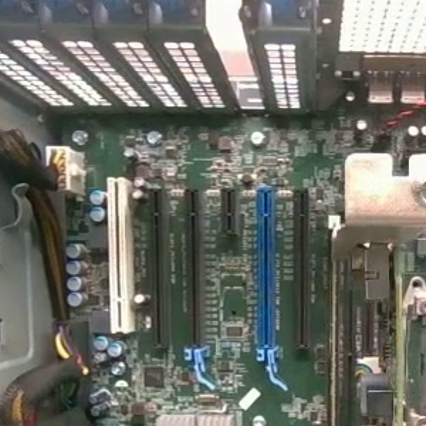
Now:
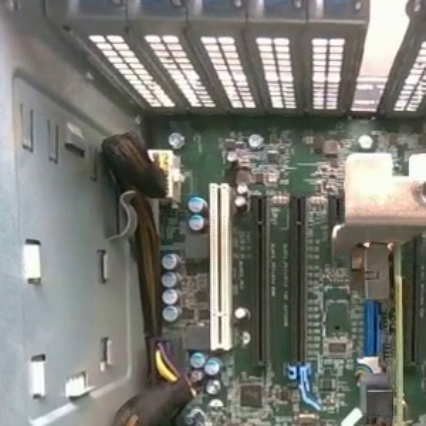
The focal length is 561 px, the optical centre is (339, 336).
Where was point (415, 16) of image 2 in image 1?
[247, 21]
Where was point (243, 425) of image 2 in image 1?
[147, 404]
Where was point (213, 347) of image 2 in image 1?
[113, 330]
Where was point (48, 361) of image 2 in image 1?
out of view
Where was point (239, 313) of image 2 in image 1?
[138, 298]
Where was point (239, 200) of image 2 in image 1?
[136, 193]
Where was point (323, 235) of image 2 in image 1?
[219, 225]
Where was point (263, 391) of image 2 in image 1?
[165, 372]
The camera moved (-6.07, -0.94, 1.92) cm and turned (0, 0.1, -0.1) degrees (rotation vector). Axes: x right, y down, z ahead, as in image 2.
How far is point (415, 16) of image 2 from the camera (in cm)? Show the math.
In image 1: (247, 21)
Lens distortion: small
With the camera's turn undone = (247, 21) rotated by (0, -0.1, 0.1) degrees = (247, 21)
Disparity in x = 247 − 415 = -168 px
Pixels from centre = 247 − 339 = -92 px
Depth = (focal length × move right − pixels from centre × move ahead) ÷ disparity = (561 × (-6.07) − (-92) × 1.92) ÷ (-168) = (-3405.27 − (-176.64)) ÷ (-168) = -3228.63 ÷ (-168) = 19.2 cm
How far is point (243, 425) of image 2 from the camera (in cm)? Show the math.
In image 1: (147, 404)
Lens distortion: small
With the camera's turn undone = (147, 404) rotated by (0, -0.1, 0.1) degrees = (146, 404)
Disparity in x = 146 − 243 = -97 px
Pixels from centre = 146 − 339 = -193 px
Depth = (focal length × move right − pixels from centre × move ahead) ÷ disparity = (561 × (-6.07) − (-193) × 1.92) ÷ (-97) = (-3405.27 − (-370.56)) ÷ (-97) = -3034.71 ÷ (-97) = 31.3 cm
